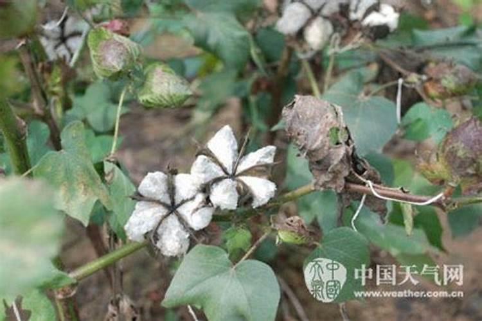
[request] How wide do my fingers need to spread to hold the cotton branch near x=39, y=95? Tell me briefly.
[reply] 0.009 m, roughly.
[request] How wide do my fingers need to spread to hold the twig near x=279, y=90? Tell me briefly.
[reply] 0.010 m, roughly.
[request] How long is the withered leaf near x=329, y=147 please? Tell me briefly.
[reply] close to 0.098 m
